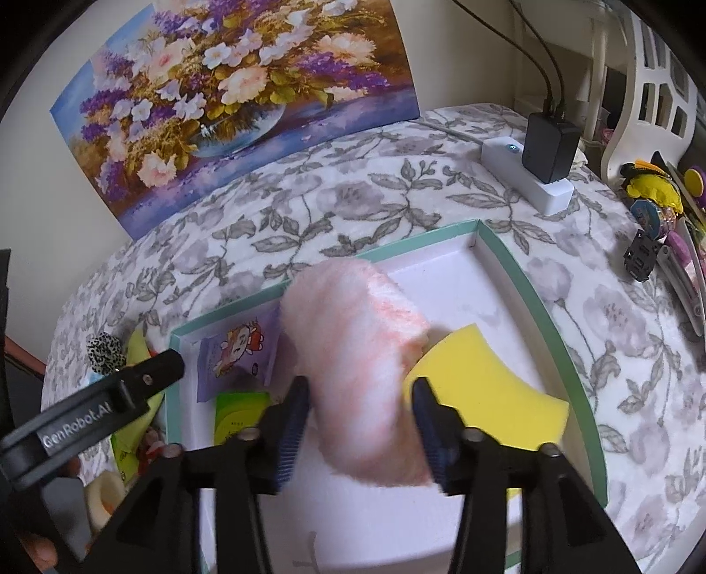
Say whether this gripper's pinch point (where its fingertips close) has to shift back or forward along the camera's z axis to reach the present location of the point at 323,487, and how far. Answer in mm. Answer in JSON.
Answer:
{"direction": "forward", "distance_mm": 26}

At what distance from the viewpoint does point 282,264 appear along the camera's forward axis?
10.20 inches

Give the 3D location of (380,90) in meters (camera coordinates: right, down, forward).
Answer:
(0.034, -0.336, 0.312)

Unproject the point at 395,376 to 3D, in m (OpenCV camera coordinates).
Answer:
(0.018, 0.032, 0.128)

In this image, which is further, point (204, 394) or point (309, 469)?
point (204, 394)

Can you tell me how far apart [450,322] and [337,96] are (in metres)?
0.365

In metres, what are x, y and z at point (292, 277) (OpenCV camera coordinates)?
(-0.061, -0.032, 0.249)

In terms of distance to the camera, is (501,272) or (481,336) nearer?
(481,336)

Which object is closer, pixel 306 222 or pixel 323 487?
pixel 323 487

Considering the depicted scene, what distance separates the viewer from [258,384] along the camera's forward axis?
0.614ft

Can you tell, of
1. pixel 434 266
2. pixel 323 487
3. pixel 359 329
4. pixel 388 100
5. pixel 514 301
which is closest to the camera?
pixel 359 329

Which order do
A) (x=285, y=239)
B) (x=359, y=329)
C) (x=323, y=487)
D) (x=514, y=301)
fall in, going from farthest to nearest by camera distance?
(x=285, y=239), (x=514, y=301), (x=323, y=487), (x=359, y=329)

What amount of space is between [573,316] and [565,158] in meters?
0.151

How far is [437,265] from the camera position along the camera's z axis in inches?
8.49

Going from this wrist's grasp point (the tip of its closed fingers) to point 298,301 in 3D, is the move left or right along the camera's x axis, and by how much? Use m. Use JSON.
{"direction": "left", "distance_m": 0.037}

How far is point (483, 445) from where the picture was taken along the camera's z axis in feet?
0.223

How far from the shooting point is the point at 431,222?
0.242 m

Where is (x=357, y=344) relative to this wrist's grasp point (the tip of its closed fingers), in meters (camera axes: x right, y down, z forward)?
(-0.001, -0.020, 0.002)

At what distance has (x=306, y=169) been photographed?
33.8 centimetres

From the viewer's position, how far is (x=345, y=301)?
0.143 m

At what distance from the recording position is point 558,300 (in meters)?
0.178

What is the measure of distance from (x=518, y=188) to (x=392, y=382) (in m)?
0.256

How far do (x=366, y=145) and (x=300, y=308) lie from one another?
299 mm

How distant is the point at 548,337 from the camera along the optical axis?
148 millimetres

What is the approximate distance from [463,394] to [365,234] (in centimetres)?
17.4

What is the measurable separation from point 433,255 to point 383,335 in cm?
11.1

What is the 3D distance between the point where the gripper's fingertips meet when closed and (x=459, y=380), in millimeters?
56
